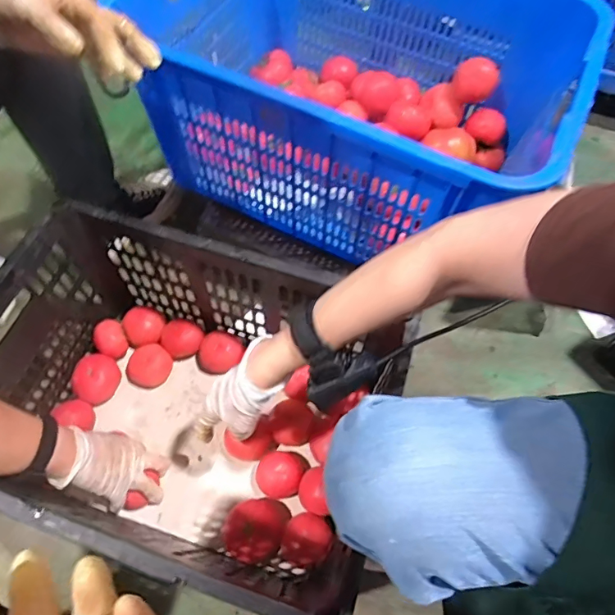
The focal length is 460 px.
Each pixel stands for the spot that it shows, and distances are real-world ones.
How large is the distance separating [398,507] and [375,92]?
73.7 centimetres

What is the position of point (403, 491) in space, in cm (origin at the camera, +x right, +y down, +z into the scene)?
(5.8, 11.2, 27.8)

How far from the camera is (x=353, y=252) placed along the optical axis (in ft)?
2.505

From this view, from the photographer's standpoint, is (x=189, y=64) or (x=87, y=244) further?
(x=87, y=244)

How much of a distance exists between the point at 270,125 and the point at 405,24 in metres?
0.405

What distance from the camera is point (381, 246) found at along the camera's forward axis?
70.7cm

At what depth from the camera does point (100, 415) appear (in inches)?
29.92

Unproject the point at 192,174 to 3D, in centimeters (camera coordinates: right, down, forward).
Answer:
(-20.2, -23.3, 80.3)

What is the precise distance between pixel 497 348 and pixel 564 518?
1.837 ft

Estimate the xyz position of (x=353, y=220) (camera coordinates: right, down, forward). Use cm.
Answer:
(7.0, -13.0, 69.1)

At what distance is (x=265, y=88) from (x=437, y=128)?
400mm

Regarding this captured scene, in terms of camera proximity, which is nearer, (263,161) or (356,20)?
(263,161)

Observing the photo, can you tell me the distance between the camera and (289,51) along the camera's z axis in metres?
0.947

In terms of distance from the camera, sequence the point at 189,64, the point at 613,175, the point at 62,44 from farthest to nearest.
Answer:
the point at 613,175 > the point at 189,64 > the point at 62,44

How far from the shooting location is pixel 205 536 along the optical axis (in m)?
0.681

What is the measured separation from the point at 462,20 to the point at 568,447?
0.728 m

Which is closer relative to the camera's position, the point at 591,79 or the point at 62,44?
the point at 62,44

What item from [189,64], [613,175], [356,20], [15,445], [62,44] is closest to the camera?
[62,44]

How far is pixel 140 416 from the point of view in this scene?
772 millimetres

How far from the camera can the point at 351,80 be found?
85.9 centimetres

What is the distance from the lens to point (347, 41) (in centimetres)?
88.8

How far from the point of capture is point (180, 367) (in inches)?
32.15

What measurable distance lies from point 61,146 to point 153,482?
0.540 m
